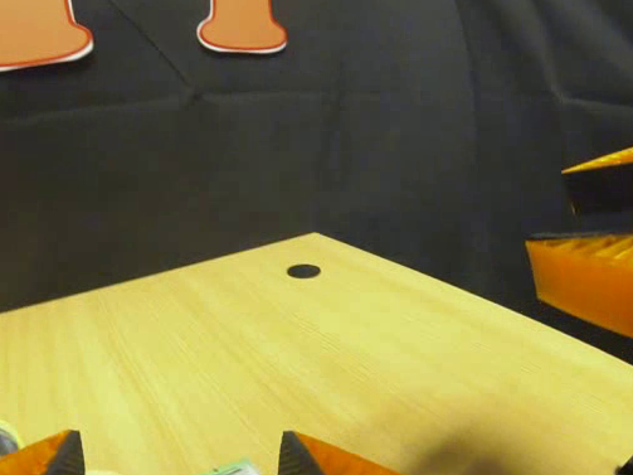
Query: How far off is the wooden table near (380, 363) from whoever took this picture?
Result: About 427 mm
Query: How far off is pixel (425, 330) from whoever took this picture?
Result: About 490 mm
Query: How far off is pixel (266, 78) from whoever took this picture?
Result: About 620 mm
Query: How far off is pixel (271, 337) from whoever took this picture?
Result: About 469 mm
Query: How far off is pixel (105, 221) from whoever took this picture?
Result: About 533 mm
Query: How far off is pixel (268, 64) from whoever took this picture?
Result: About 614 mm
